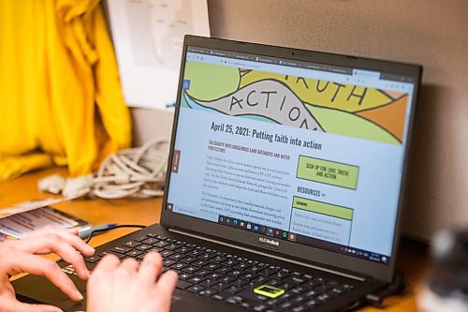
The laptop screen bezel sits 1.33m from the camera.
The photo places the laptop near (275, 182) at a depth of 1.35m.
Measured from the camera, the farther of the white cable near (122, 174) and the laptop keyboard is the white cable.
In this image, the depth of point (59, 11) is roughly 1.58m.
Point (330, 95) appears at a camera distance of 1.32m.
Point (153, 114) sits 1.63m from the camera.
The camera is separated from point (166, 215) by 1.42m.
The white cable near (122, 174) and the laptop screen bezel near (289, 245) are 0.30m apart.
